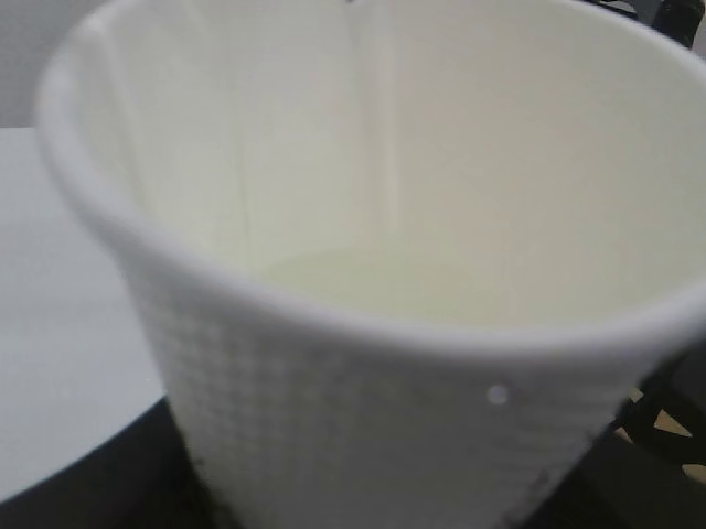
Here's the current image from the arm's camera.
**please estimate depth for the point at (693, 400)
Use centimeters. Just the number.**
35.3

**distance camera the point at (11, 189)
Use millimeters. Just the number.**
493

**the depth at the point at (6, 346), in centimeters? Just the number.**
34.9

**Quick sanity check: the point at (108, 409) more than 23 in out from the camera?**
No.

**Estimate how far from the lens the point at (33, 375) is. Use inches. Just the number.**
13.2

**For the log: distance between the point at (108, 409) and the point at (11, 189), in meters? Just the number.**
0.275

